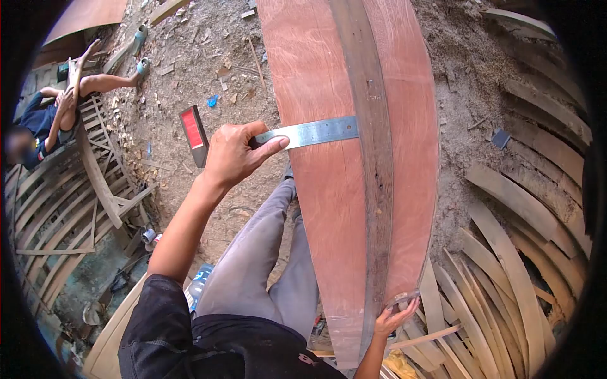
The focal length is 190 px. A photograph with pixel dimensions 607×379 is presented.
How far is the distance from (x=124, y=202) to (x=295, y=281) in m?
1.37

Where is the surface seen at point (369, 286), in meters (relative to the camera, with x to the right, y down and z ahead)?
(0.167, 0.233, 0.415)

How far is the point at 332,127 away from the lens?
290mm

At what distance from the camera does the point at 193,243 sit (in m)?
0.28

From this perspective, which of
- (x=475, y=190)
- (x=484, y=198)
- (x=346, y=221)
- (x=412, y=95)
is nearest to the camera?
(x=412, y=95)

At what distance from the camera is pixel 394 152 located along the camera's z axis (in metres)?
0.29

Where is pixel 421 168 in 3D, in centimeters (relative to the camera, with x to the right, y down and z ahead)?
(21.6, -4.2, 30.1)

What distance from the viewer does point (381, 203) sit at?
0.32m

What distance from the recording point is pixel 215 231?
145.9 centimetres

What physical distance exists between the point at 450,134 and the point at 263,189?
49.12 inches

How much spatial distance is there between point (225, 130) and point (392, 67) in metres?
0.28

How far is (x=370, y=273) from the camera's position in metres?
0.40

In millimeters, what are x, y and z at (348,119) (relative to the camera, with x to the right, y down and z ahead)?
(73, -112, 281)

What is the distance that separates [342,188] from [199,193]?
237mm

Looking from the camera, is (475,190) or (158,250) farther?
(475,190)

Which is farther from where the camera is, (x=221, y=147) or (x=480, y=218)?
(x=480, y=218)

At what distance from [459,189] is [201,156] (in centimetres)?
151.5

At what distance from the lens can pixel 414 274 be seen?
0.40 metres

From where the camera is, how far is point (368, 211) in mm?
335

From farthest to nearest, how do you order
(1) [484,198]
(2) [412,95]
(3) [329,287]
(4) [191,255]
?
(1) [484,198] → (3) [329,287] → (4) [191,255] → (2) [412,95]

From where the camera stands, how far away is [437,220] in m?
1.16

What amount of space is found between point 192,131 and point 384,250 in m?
0.44
